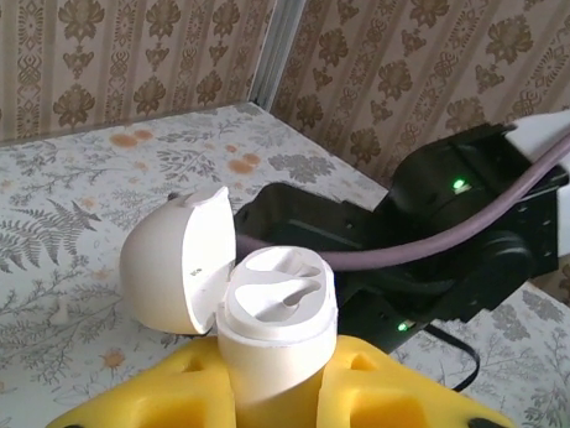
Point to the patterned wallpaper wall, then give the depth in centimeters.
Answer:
(89, 5), 63.2 centimeters

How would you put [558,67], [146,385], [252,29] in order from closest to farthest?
[146,385], [558,67], [252,29]

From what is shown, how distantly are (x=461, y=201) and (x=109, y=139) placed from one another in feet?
1.95

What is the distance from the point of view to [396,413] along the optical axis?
0.237 feet

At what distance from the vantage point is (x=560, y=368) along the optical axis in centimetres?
61.1

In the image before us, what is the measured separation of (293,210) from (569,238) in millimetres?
141

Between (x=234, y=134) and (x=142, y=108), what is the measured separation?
164 millimetres

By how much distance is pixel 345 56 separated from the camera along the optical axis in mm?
900

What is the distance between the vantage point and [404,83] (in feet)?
2.77

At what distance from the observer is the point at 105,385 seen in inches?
15.83

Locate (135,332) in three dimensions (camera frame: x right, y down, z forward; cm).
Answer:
(-14.1, 11.1, 45.4)

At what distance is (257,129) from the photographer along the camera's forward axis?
88.7 centimetres

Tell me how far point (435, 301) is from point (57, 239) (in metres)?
0.42

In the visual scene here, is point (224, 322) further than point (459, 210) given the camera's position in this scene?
No

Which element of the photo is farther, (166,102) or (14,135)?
(166,102)

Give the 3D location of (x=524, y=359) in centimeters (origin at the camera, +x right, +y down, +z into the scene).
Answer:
(29.1, 17.6, 60.2)

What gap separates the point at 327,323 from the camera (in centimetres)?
8.1

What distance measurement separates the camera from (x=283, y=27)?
0.94m
